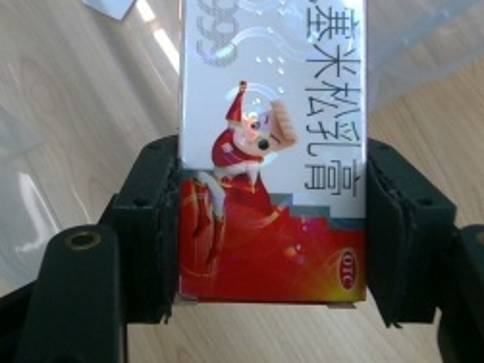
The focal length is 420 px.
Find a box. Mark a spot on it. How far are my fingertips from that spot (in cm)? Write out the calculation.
Where the fingertips would meet: pixel (261, 165), depth ~ 11.2 cm
Box: pixel (272, 56), depth ~ 9.1 cm
Forward = object depth - fingertip depth = 9.1 - 11.2 = -2.1 cm
Right of the fingertips ~ 0.1 cm
Down from the fingertips ~ -2.5 cm
Distance = sqrt(forward**2 + right**2 + down**2) = sqrt((-2.1)**2 + 0.1**2 + (-2.5)**2) = 3.3 cm
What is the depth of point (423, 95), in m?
0.306
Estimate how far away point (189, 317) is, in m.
0.256
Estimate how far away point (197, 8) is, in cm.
9.3
